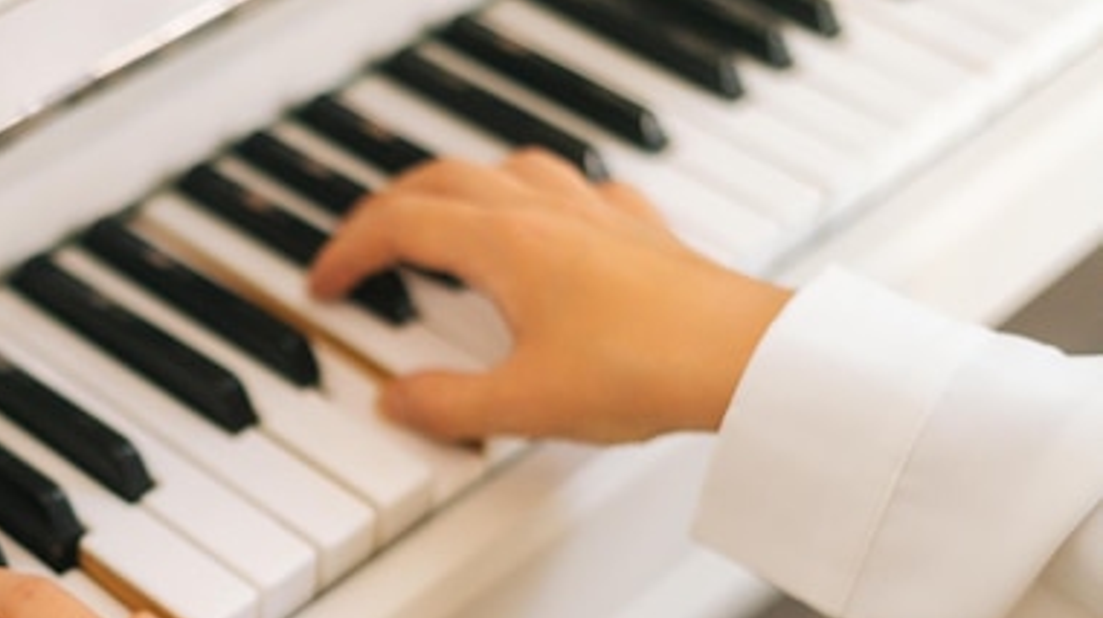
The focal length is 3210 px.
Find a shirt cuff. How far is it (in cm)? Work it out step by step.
Location: (825, 433)
Endpoints: (764, 575), (889, 291)
Apparent size = √((889 − 764)² + (575 − 291)²) = 310 px
Actual size ≈ 8.3 cm
Depth = focal length × actual size ÷ apparent size = 3210 × 8.3 ÷ 310 = 85.9 cm
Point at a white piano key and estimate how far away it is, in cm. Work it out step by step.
Location: (657, 175)
Endpoints: (349, 88), (808, 227)
Apparent size = √((808 − 349)² + (227 − 88)²) = 480 px
Actual size ≈ 14.4 cm
Depth = focal length × actual size ÷ apparent size = 3210 × 14.4 ÷ 480 = 96.3 cm
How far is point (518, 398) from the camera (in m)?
0.880
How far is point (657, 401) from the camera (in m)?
0.874
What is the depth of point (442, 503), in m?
0.888
